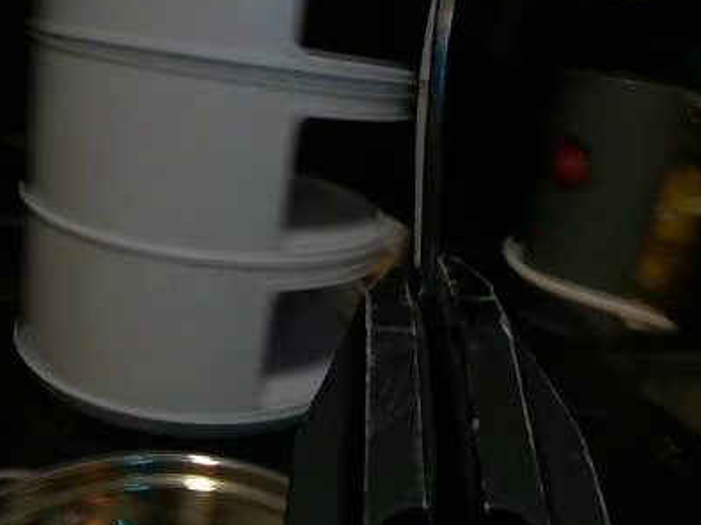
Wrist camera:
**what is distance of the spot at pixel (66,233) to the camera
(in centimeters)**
39 cm

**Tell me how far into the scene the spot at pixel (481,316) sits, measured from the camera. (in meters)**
0.09 m

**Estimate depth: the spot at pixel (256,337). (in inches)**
16 in

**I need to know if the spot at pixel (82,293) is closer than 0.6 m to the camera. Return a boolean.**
true

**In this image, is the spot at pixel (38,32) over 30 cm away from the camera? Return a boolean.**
true

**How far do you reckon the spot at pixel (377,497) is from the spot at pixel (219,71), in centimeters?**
32 cm

